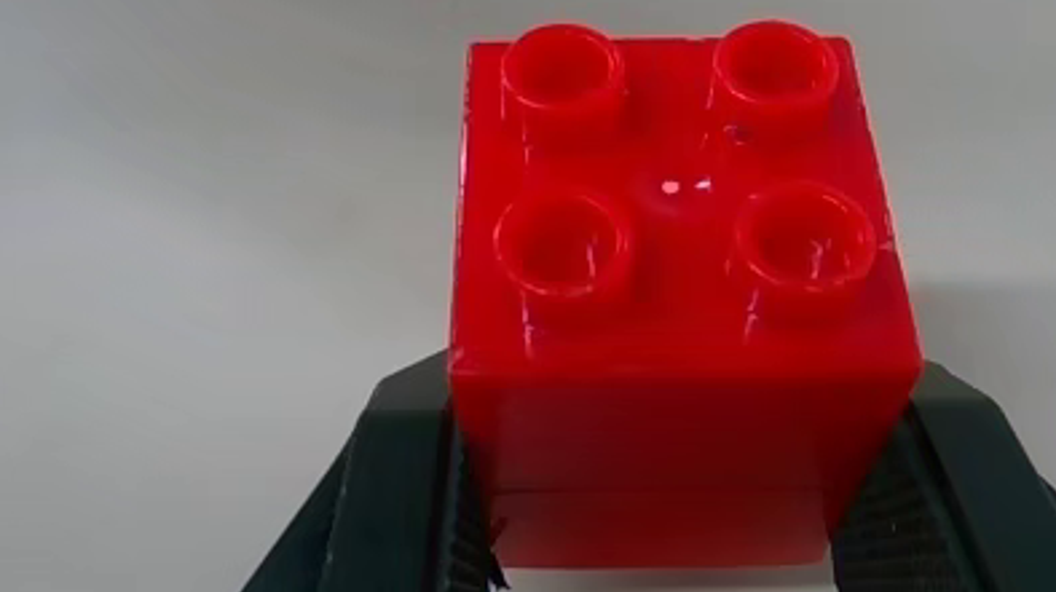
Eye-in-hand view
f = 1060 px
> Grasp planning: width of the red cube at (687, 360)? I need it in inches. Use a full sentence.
Measured across, the red cube at (687, 360) comes to 1.2 in.
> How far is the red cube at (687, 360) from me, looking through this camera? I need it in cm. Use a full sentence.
From the viewpoint of this photo, the red cube at (687, 360) is 7.1 cm away.
